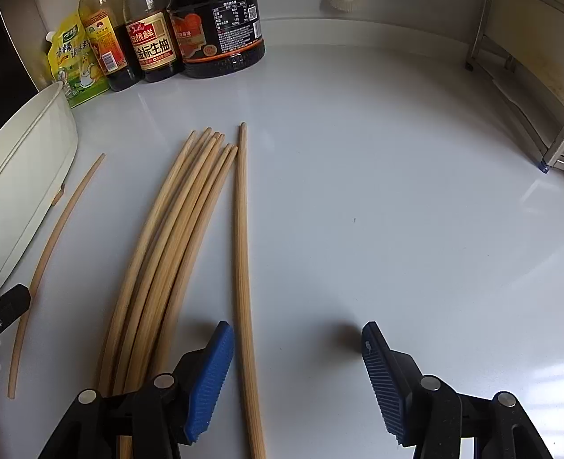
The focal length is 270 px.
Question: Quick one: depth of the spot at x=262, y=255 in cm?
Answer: 14.6 cm

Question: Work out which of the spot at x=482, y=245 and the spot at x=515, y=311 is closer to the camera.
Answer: the spot at x=515, y=311

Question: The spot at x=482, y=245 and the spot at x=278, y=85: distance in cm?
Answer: 22.6 cm

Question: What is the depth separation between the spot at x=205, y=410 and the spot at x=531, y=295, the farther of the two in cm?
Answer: 4.0 cm

